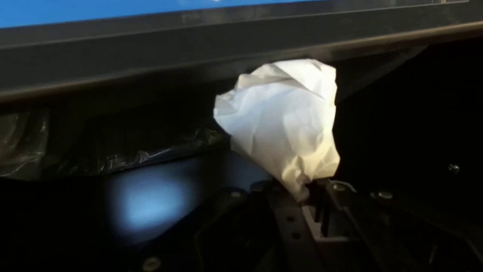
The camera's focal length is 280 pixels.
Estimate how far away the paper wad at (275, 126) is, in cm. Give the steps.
Real span: about 5.5 cm
Endpoints: (273, 62), (278, 179)
Span in the image = sqrt((278 - 273)^2 + (179 - 62)^2) = 117 px
Depth = focal length * real span / span in the image = 280 * 5.5 / 117 = 13.2 cm
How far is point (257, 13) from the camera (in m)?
0.12
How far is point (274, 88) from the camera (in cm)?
13.0
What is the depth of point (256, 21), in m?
0.12
